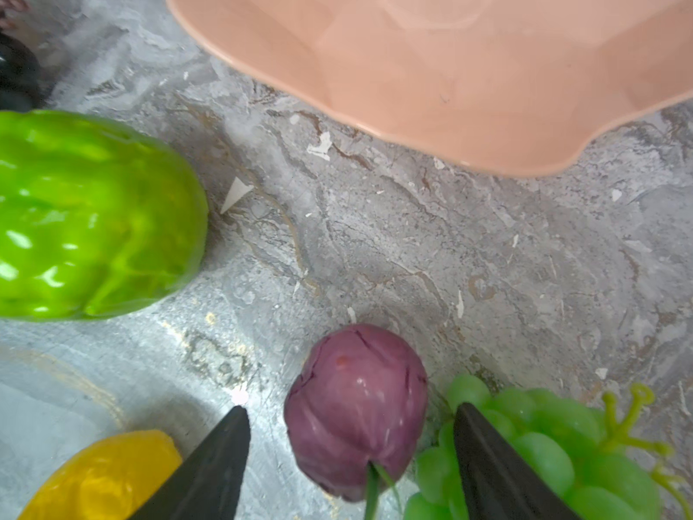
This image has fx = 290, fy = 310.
Input: Up-down offset from the TCP line to the yellow fruit @ (117, 472), per the wrist camera?
Output: 30 millimeters down
Input: What planar nudge makes the fingers point straight at the salmon-pink fruit bowl @ (452, 67)?
Output: 50 millimeters right, 100 millimeters up
Input: Along the approach axis only, how far from the fingertips to the salmon-pink fruit bowl @ (452, 67)?
Output: 95 millimeters
Input: Test item: indicate whether the yellow fruit @ (117, 472) is located left or right of the gripper.
Output: left
Input: How far does the TCP still need to travel forward to reach the level of the bumpy lime-green fruit @ (82, 206)?
Output: 17 millimeters
